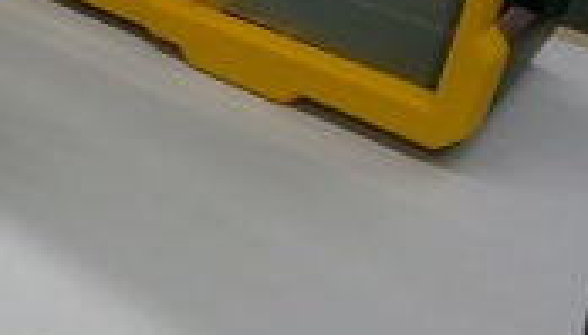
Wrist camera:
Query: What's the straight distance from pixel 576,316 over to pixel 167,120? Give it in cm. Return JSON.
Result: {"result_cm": 16.0}
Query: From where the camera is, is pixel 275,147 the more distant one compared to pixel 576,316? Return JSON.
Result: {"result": true}
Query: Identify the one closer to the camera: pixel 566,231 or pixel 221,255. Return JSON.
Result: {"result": "pixel 221,255"}
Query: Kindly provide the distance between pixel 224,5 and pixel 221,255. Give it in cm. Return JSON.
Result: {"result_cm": 14.3}
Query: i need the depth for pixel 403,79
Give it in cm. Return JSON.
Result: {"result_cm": 30.4}
